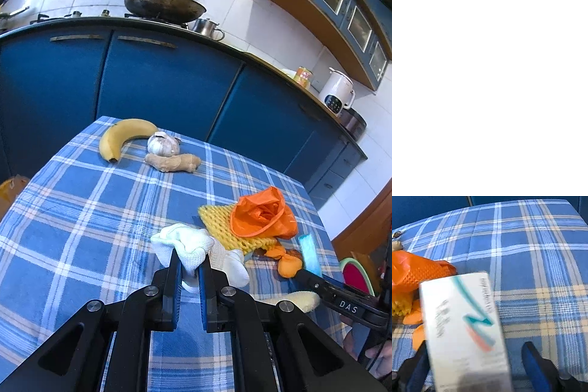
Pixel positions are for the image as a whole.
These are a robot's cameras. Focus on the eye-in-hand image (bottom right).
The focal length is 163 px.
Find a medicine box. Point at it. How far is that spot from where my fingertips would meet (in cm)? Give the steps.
Where the fingertips would meet: at (478, 346), depth ≈ 12.9 cm
Medicine box: at (465, 338), depth ≈ 10.2 cm
Forward = object depth − fingertip depth = 10.2 − 12.9 = -2.7 cm
Right of the fingertips ≈ -0.9 cm
Down from the fingertips ≈ -1.3 cm
Straight-line distance = √(forward² + right² + down²) = √((-2.7)² + (-0.9)² + (-1.3)²) = 3.1 cm
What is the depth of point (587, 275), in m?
0.142
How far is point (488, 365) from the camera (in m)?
0.097
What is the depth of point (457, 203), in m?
0.484
